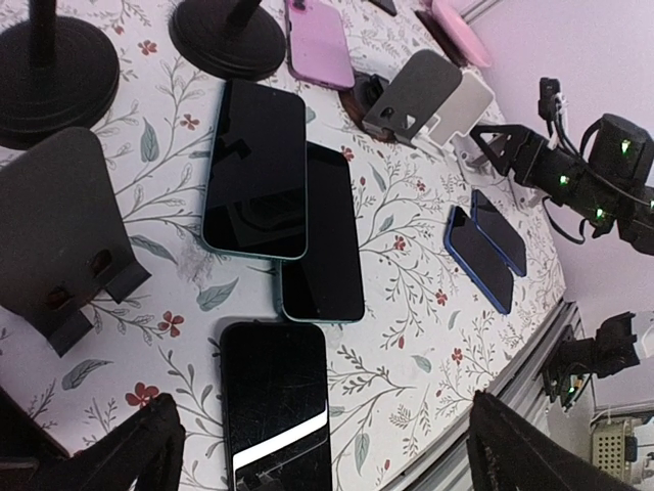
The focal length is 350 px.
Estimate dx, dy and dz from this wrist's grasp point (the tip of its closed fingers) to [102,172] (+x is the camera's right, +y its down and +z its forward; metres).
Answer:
(-0.090, -0.079, 0.026)

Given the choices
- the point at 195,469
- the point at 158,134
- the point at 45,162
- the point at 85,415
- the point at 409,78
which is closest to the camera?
the point at 45,162

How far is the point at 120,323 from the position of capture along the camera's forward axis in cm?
16.6

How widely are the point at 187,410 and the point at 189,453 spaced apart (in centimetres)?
2.6

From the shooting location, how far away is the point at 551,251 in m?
0.604

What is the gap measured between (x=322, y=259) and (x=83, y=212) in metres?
0.163

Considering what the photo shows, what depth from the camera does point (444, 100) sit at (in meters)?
0.316

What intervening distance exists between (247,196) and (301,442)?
0.536 feet

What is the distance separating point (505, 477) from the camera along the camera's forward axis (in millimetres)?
73

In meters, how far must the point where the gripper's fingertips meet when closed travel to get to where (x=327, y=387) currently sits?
0.133

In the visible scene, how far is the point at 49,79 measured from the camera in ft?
0.509

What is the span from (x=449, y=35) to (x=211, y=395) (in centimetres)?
73.2

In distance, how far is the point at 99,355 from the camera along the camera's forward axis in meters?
0.153

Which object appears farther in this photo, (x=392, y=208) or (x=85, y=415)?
(x=392, y=208)

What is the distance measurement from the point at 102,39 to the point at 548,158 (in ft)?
1.501

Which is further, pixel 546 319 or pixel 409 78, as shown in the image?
pixel 546 319

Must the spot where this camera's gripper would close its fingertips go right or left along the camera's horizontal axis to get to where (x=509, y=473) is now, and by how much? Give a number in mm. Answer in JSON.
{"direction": "right", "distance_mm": 49}

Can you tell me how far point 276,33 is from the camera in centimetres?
29.0

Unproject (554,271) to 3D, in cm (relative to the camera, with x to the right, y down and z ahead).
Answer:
(45.3, 6.1, 58.2)

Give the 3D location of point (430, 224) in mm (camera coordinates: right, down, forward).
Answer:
(113, -17, 359)

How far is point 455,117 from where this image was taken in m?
0.363

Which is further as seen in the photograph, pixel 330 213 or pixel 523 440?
pixel 330 213

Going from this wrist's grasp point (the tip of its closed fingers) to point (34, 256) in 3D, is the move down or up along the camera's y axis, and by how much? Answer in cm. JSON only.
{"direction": "up", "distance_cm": 4.6}

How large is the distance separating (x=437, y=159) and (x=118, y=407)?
41.1cm

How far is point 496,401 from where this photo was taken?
8.1 cm

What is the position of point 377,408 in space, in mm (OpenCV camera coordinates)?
(42, 130, 248)

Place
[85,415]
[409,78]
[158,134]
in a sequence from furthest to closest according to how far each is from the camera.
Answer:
[409,78] > [158,134] > [85,415]
